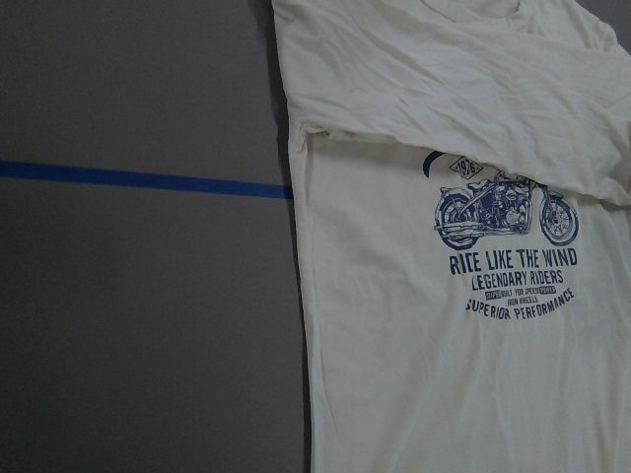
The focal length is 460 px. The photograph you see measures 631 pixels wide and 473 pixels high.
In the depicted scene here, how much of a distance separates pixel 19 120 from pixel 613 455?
547 mm

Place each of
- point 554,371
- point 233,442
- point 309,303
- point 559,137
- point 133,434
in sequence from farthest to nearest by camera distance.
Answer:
point 559,137 → point 554,371 → point 309,303 → point 233,442 → point 133,434

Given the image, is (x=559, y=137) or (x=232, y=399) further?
(x=559, y=137)

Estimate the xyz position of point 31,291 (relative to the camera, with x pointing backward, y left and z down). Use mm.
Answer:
(-258, 161, 29)

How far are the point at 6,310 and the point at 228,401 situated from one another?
0.450ft

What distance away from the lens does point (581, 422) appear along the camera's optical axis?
1.348 ft

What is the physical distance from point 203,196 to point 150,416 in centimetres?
14.0

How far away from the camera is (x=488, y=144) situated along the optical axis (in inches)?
16.37

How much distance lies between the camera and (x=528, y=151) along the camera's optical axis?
44.0 cm

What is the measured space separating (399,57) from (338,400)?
0.949ft

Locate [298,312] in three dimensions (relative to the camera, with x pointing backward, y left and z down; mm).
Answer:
(-322, 12, 52)

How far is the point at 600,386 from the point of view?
429 mm

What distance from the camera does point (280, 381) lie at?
1.009 feet

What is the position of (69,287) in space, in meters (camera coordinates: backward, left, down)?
(-0.266, 0.143, 0.028)

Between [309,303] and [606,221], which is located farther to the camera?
[606,221]

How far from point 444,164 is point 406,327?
14.8 centimetres

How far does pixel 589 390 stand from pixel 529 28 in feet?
1.21

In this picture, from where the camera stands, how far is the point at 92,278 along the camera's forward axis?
27.2 cm

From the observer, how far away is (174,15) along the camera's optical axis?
0.32 m

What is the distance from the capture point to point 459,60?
431 millimetres

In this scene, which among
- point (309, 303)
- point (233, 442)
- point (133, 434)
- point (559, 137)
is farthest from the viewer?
point (559, 137)

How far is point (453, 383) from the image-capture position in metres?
0.36

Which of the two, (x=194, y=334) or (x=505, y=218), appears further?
(x=505, y=218)
